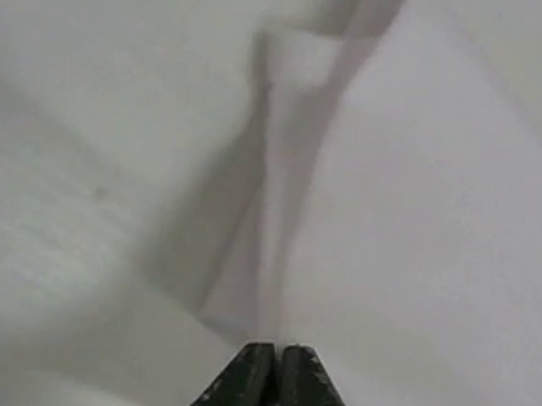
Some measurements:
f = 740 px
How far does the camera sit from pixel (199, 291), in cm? 19.8 centimeters
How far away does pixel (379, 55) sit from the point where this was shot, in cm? 24.1 centimeters
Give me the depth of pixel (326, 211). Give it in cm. 22.4 centimeters
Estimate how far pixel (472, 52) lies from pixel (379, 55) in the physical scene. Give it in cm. 5.2 centimeters
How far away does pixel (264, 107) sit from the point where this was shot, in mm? 215 millimeters
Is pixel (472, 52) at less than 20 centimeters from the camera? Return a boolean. false
